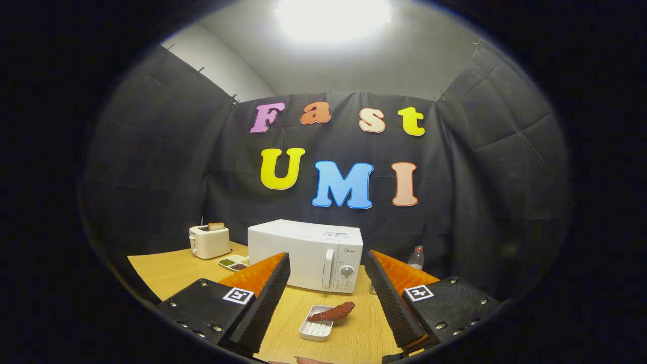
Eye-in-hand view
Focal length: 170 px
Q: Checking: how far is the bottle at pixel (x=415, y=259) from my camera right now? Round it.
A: About 0.43 m from the camera.
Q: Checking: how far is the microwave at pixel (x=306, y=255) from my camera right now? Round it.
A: About 0.45 m from the camera.
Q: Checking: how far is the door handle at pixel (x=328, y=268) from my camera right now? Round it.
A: About 0.42 m from the camera.
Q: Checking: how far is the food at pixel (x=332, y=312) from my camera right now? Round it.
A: About 0.27 m from the camera.
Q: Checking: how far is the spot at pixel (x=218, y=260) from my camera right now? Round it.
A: About 0.55 m from the camera.
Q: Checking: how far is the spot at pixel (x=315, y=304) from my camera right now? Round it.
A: About 0.37 m from the camera.
